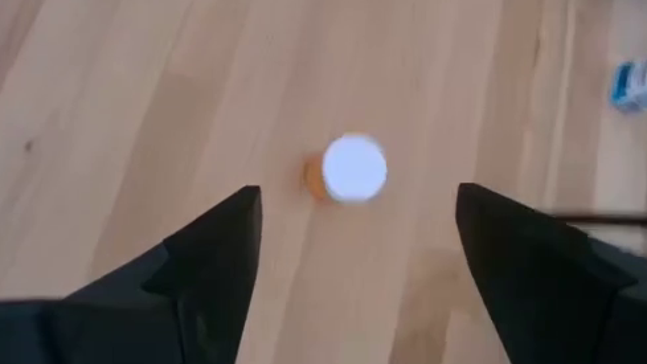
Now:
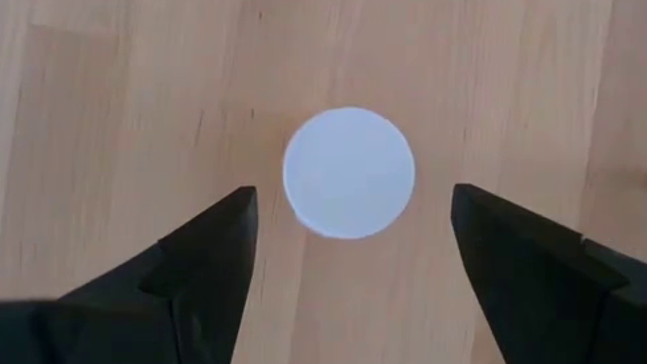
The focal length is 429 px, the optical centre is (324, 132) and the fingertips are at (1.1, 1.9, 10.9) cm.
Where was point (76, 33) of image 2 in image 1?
[193, 75]
